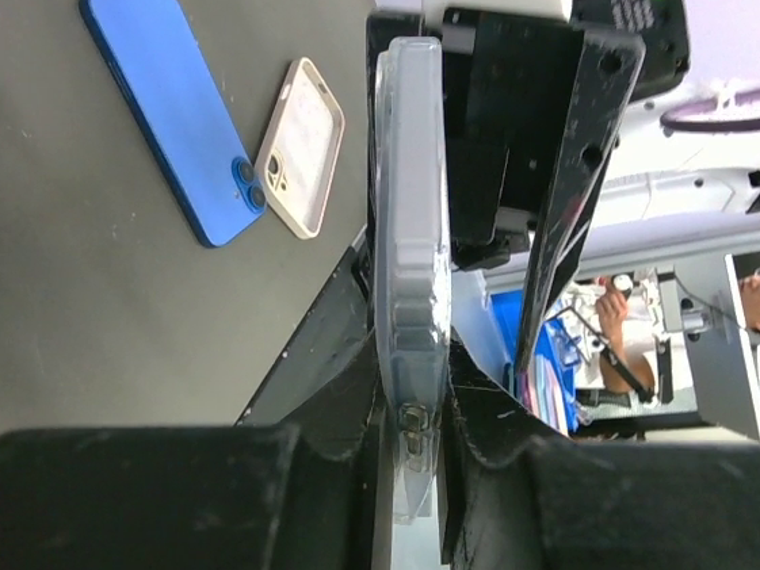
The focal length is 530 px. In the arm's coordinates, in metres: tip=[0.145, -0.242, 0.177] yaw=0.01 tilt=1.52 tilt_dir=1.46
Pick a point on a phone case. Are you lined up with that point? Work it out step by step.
Phone case: at (298, 155)
Spot straight below the gripper: (36, 407)
Error right in the image ≈ 0.118 m
Error up in the image ≈ 0.240 m
Image right, in the arm's axes = (cos(yaw), sin(yaw)) = (cos(0.01), sin(0.01)) = (1.000, 0.010)
Image up, in the arm's axes = (-sin(yaw), cos(yaw)) = (-0.010, 1.000)
Move = error right × image right + error up × image up = 0.118 × (1.000, 0.010) + 0.240 × (-0.010, 1.000) = (0.116, 0.241) m
Target = tip + move = (0.145, -0.242) + (0.116, 0.241) = (0.261, -0.001) m
Length of the move = √(0.116² + 0.241²) = 0.267 m
Lined up (within 0.02 m)? 0.267 ≥ 0.02, so no
